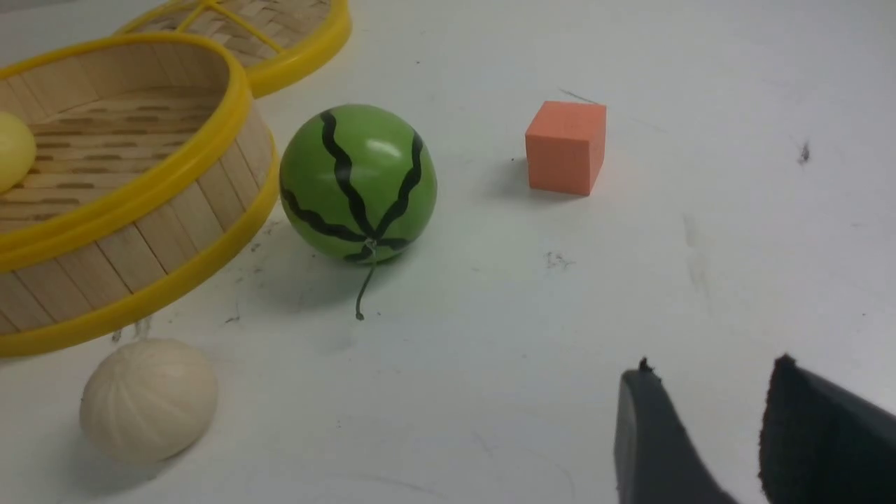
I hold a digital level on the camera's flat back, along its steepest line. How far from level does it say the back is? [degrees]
47 degrees
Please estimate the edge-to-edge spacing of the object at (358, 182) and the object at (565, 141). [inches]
2.2 inches
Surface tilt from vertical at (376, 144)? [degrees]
55 degrees
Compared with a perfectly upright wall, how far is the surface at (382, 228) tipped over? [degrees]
2 degrees
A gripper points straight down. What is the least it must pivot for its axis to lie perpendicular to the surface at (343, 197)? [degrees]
69 degrees
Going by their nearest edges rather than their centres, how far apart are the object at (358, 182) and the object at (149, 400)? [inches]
2.7 inches
